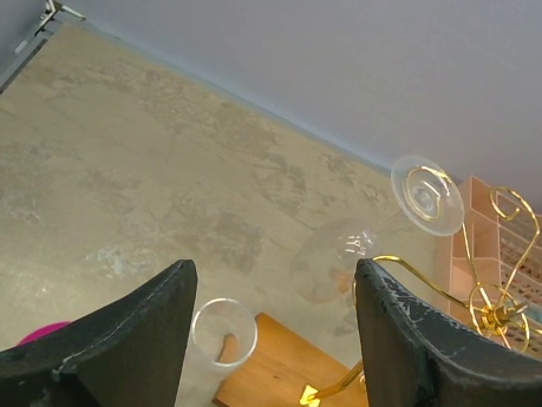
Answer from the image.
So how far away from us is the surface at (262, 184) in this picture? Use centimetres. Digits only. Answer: 72.7
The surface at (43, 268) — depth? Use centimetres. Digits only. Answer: 53.4
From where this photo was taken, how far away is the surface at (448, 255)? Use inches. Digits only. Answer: 30.6
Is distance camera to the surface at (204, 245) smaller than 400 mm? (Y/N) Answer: N
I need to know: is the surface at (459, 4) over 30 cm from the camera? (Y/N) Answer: Y
